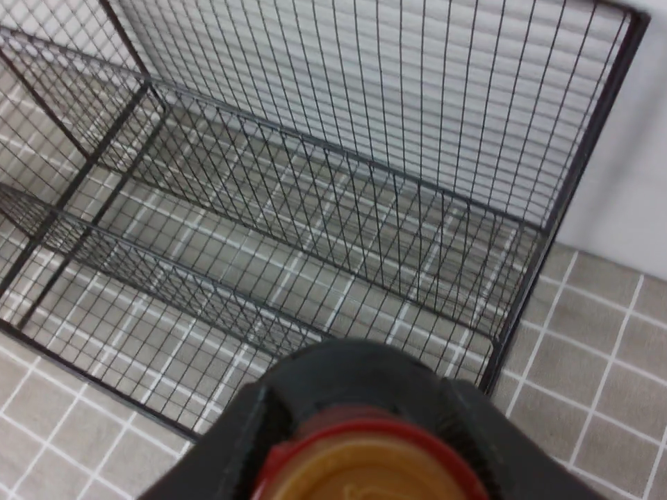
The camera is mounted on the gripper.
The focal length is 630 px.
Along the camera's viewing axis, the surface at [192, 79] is 53.9cm out.
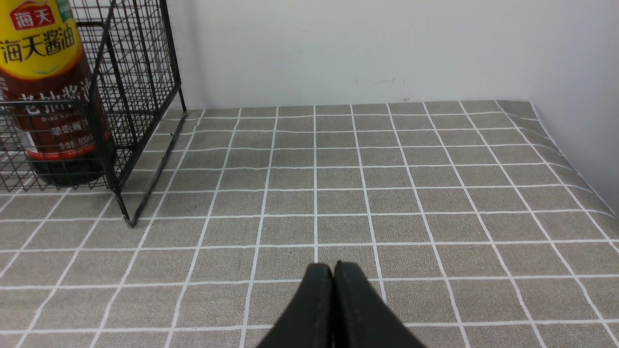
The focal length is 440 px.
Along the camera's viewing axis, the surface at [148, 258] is 34.8cm out.
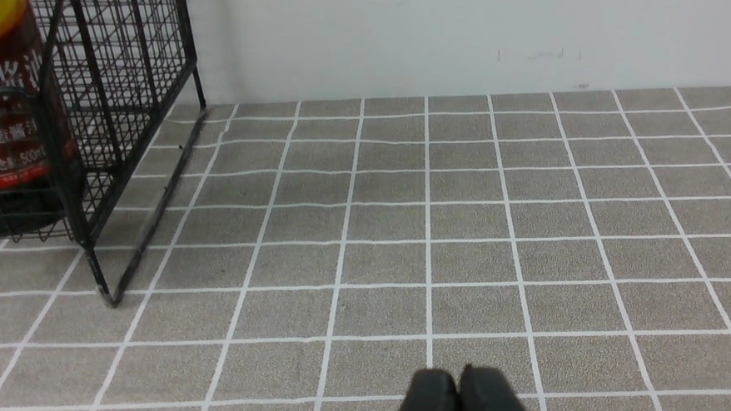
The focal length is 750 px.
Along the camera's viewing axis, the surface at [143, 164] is 51.8cm out.
